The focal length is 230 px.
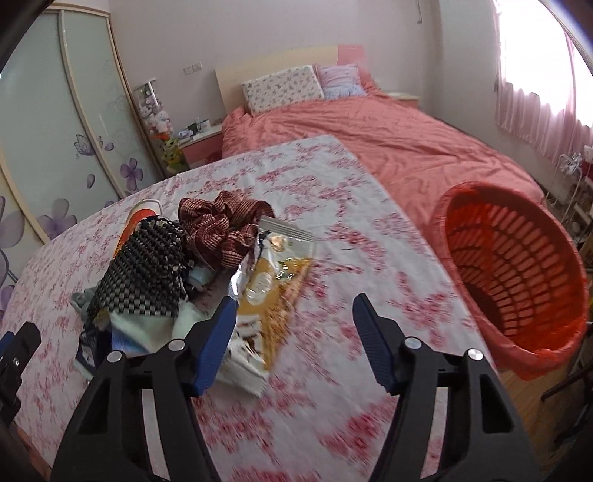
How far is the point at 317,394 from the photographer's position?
0.407 ft

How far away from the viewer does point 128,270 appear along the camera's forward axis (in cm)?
15.0

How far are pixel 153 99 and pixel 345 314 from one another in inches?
88.91

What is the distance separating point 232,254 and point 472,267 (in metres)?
0.428

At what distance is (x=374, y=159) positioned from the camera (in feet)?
2.767

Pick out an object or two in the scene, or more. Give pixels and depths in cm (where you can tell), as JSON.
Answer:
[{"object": "brown checked cloth", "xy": [219, 230], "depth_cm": 19.2}, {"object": "gold snack wrapper", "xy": [271, 285], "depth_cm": 17.2}, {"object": "salmon cover", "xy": [371, 122], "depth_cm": 121.4}, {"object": "orange basket", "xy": [519, 274]}, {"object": "mat", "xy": [145, 270], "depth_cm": 15.3}]

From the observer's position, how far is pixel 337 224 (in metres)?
0.234

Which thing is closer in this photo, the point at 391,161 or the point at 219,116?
the point at 391,161

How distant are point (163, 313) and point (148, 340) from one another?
25mm

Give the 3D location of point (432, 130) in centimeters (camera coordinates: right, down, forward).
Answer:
(79.6, -65.0, 103.9)

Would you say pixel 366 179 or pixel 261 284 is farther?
pixel 366 179

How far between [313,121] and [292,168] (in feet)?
3.743

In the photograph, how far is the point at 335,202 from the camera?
0.259 m

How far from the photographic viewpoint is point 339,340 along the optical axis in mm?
149

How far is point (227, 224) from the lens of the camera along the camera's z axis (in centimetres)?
20.2

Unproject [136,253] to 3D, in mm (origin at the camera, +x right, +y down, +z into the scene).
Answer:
(-135, 9, 159)

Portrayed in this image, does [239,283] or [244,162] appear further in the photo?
[244,162]

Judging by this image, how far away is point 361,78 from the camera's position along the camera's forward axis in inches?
70.40
